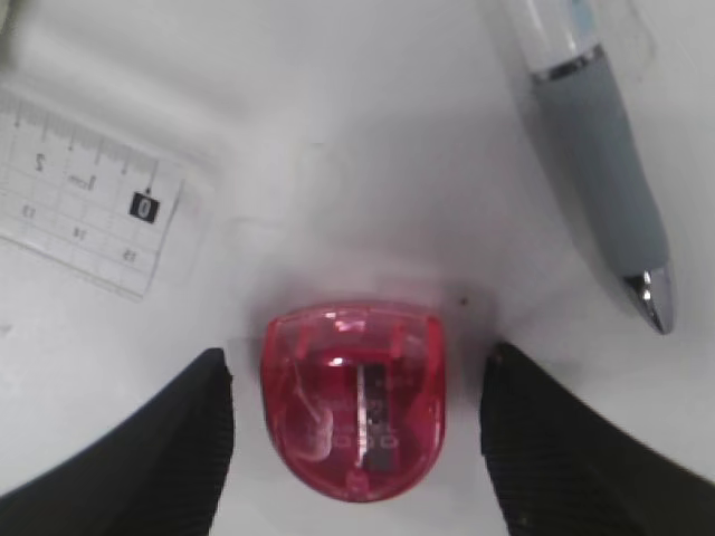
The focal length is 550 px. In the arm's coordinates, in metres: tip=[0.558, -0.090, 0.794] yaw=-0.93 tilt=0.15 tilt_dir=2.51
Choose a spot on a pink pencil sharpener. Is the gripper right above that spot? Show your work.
Pink pencil sharpener: at (354, 400)
Spot straight below the gripper: (354, 362)
Gap right in the picture ~ 0.002 m
Gap up in the picture ~ 0.001 m
Picture right, in the arm's axes = (cos(yaw), sin(yaw)) = (cos(-0.93), sin(-0.93)) = (0.598, -0.802)
Picture up, in the arm's axes = (-sin(yaw), cos(yaw)) = (0.802, 0.598)
Move = gap right * picture right + gap up * picture up = 0.002 * (0.598, -0.802) + 0.001 * (0.802, 0.598) = (0.002, -0.001) m
Target = tip + move = (0.558, -0.090) + (0.002, -0.001) = (0.560, -0.091) m
Length of the move = sqrt(0.002**2 + (-0.001)**2) = 0.002 m
Lined up (within 0.02 m)? 0.002 < 0.02, so yes
